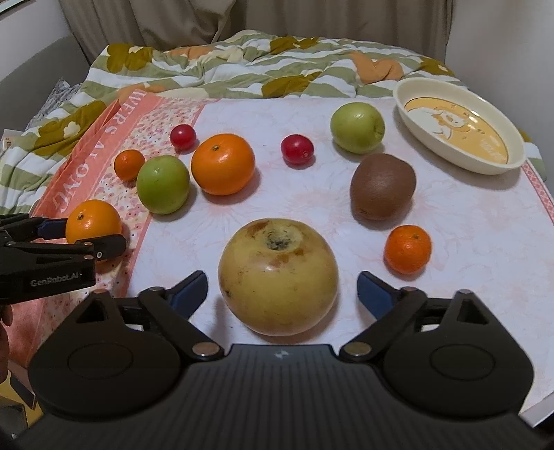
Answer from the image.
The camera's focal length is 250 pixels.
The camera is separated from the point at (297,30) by 1156 mm.
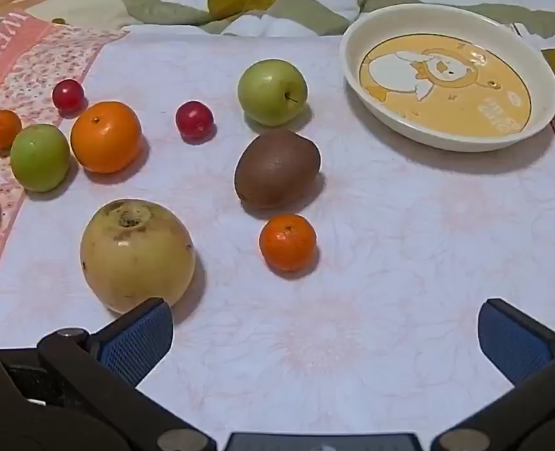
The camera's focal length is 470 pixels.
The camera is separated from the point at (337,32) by 757 mm.
